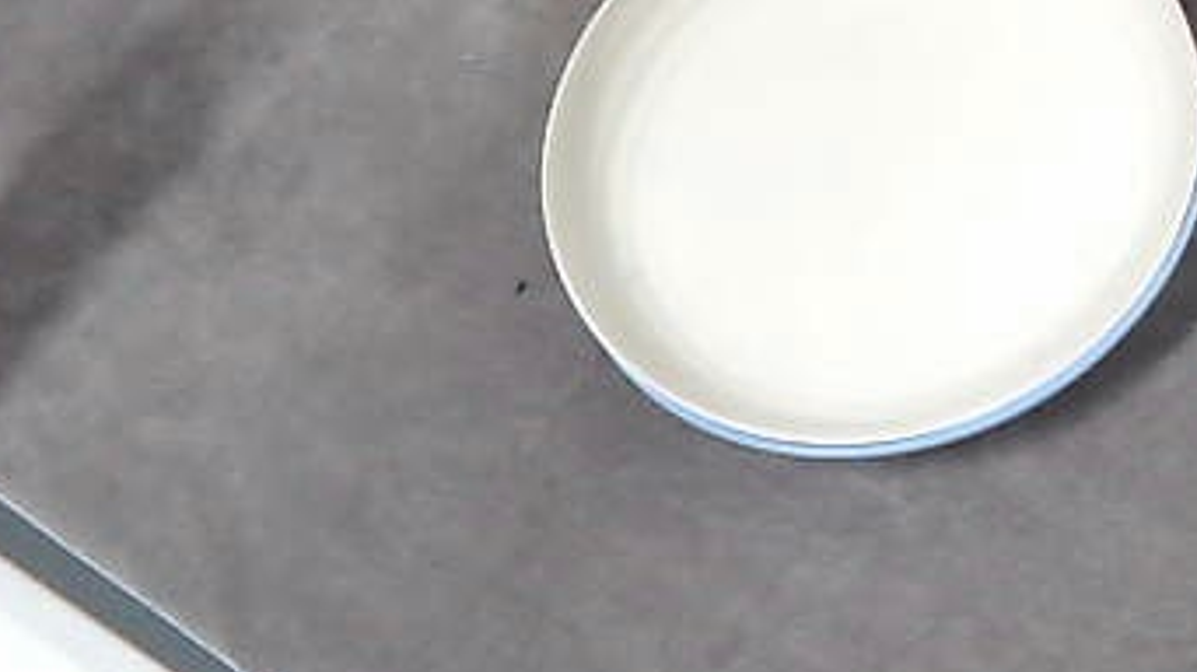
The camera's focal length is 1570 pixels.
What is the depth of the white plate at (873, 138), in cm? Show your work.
Real span ≈ 20.0 cm
Edge pixels: (574, 304), (1178, 2)
Span in pixels = √((1178 − 574)² + (304 − 2)²) = 675 px
Depth = focal length × real span / span in pixels = 1570 × 20.0 / 675 = 46.5 cm
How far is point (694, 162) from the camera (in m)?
0.512
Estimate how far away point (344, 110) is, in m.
0.577
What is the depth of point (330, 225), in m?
0.557
